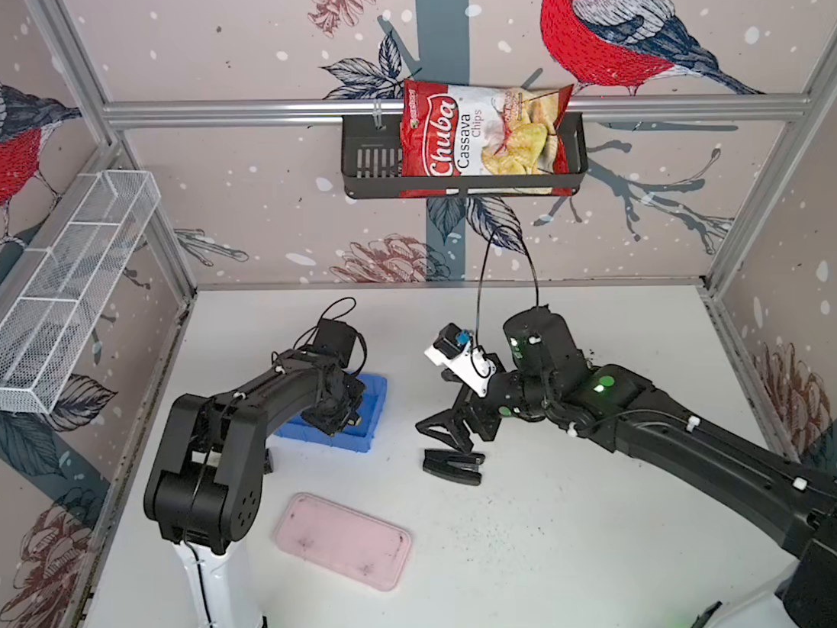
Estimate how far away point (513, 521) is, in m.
0.894
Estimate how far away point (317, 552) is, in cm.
83.7
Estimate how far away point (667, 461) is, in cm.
52.9
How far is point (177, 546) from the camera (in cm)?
54.6
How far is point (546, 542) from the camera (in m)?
0.877
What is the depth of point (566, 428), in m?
0.593
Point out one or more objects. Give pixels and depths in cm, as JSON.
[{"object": "pink plastic tray", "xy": [313, 529], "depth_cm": 87.4}]
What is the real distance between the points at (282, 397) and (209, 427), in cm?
8.7
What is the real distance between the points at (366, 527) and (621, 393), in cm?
48.1
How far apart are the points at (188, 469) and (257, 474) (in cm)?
6.6
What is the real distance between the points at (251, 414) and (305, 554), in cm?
40.0
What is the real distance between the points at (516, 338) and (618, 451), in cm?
15.9
